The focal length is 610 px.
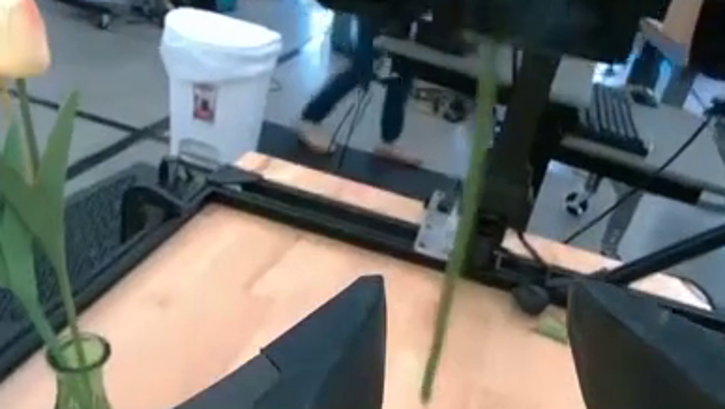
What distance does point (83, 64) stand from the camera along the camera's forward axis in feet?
12.54

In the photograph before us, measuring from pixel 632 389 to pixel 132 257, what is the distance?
677mm

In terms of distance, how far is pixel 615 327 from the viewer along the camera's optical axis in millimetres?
82

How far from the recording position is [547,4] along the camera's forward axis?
15.4 cm

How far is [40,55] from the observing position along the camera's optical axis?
0.34m

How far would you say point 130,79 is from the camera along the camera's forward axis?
3.75 metres

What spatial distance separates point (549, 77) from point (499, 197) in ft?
0.56

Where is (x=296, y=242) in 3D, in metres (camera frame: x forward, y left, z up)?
(0.801, 0.082, -0.050)

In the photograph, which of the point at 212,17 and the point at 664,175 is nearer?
the point at 664,175

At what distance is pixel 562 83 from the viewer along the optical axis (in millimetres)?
1268

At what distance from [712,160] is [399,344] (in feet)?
3.28

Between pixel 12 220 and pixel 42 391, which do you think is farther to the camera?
pixel 42 391

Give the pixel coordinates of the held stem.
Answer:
(476, 162)

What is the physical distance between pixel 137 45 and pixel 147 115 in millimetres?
1212

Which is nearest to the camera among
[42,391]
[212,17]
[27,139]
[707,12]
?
[707,12]

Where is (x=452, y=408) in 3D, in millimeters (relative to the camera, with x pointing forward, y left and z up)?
(588, -89, -199)

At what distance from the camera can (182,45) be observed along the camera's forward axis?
2555mm

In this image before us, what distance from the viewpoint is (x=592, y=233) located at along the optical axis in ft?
8.82
